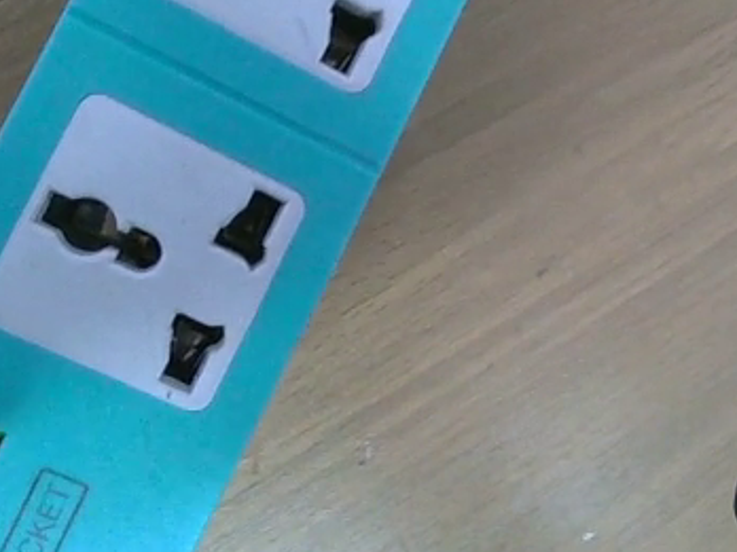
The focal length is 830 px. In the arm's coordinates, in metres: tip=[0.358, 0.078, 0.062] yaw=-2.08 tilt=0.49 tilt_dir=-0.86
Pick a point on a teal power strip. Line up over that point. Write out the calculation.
Teal power strip: pixel (117, 295)
Spot straight below the gripper: (312, 365)
Offset right in the picture ≈ -0.030 m
Offset up in the picture ≈ 0.017 m
Picture right, in the arm's axes = (cos(yaw), sin(yaw)) = (cos(-2.08), sin(-2.08)) = (-0.487, -0.873)
Picture up, in the arm's axes = (-sin(yaw), cos(yaw)) = (0.873, -0.487)
Move = offset right × picture right + offset up × picture up = -0.030 × (-0.487, -0.873) + 0.017 × (0.873, -0.487) = (0.029, 0.018) m
Goal = tip + move = (0.358, 0.078) + (0.029, 0.018) = (0.387, 0.096) m
Length of the move = √(0.029² + 0.018²) = 0.034 m
Lined up before moving (within 0.02 m)? 0.034 ≥ 0.02, so no
